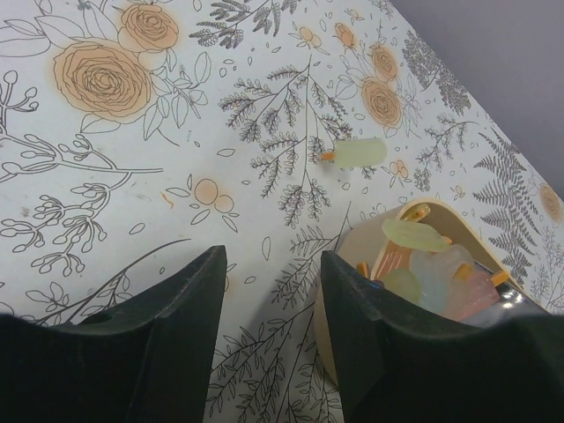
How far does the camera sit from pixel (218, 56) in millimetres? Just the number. 185
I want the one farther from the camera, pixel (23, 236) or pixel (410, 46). pixel (410, 46)
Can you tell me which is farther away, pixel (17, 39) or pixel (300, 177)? pixel (300, 177)
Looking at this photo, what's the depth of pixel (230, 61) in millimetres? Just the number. 188
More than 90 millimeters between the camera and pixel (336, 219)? yes
